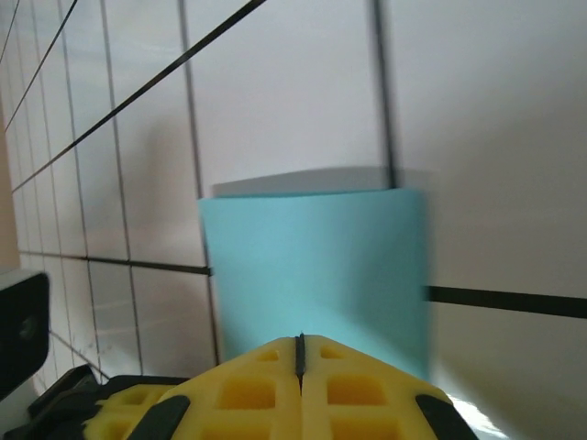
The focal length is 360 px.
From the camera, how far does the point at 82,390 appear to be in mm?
158

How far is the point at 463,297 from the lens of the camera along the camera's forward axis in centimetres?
8.6

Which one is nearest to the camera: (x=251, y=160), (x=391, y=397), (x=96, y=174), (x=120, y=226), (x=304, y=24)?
(x=391, y=397)

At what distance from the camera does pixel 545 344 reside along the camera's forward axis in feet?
0.246

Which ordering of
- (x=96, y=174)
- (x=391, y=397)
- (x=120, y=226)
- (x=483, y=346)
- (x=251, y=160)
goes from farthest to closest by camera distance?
(x=96, y=174) → (x=120, y=226) → (x=251, y=160) → (x=483, y=346) → (x=391, y=397)

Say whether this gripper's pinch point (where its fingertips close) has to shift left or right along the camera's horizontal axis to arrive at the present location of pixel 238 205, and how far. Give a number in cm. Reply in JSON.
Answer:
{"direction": "left", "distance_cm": 2.4}

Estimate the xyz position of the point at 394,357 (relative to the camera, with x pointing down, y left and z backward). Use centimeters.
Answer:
(3.8, -2.8, -10.1)

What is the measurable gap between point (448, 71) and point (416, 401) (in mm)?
71

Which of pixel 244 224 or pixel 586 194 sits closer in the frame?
pixel 586 194

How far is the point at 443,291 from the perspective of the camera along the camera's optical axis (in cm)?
9.0

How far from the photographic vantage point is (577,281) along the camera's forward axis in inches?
2.76

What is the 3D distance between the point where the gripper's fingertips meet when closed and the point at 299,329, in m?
0.035

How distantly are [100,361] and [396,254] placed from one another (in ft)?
1.017

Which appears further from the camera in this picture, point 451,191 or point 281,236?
point 281,236

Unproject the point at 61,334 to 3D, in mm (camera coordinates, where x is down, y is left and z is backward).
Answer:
(128, 268, -416)

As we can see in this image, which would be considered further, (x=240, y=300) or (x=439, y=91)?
(x=240, y=300)

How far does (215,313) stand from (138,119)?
12.4 centimetres

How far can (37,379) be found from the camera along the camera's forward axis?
0.581 m

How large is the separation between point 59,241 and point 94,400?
295mm

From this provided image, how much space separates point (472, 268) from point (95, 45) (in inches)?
11.04

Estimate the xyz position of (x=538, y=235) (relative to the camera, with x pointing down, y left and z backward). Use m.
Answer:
(0.002, -0.051, -0.074)

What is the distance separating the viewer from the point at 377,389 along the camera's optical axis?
0.226 feet

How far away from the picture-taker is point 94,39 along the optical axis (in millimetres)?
253

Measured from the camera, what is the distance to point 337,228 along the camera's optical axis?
0.112 meters

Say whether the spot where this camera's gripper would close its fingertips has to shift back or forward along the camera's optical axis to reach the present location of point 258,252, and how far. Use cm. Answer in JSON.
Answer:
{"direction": "forward", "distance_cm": 4.7}

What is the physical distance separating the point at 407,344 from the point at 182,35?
161 mm

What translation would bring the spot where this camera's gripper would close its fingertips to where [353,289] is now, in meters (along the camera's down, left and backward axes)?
(-0.015, -0.016, -0.016)
